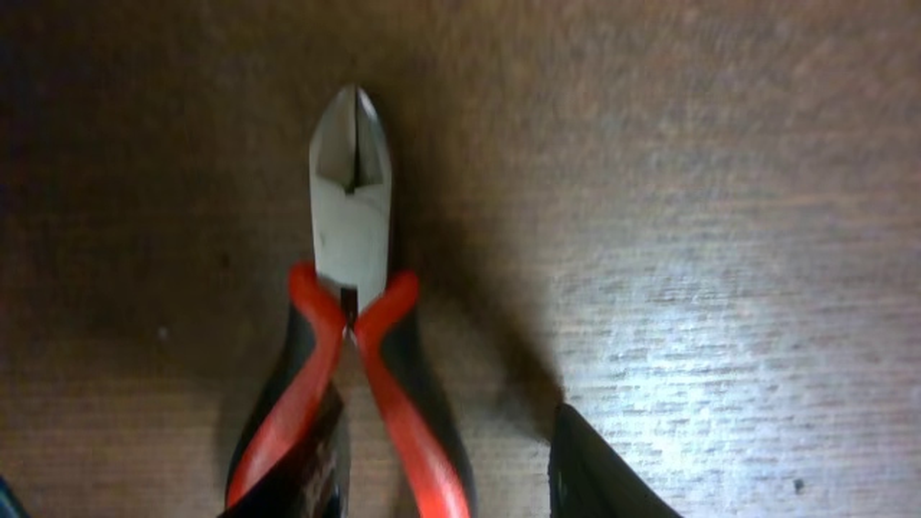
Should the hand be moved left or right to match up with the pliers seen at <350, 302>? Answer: left
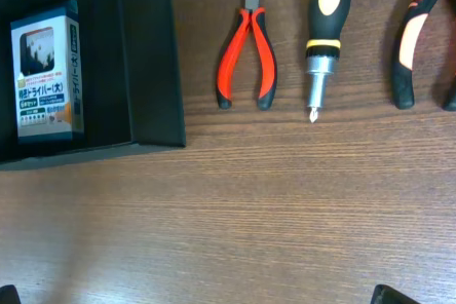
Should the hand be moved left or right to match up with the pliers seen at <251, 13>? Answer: right
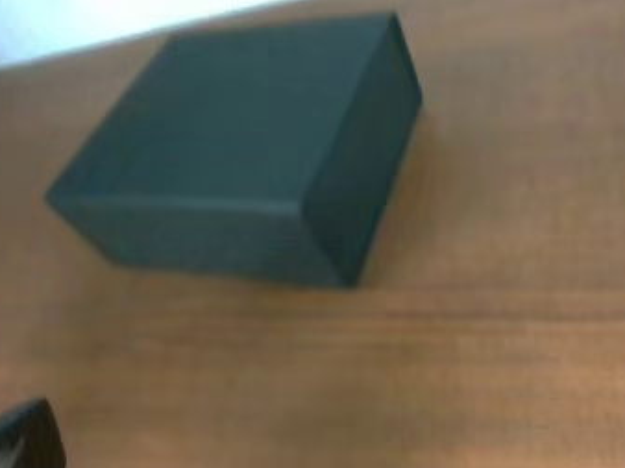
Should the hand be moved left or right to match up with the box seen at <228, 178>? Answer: left
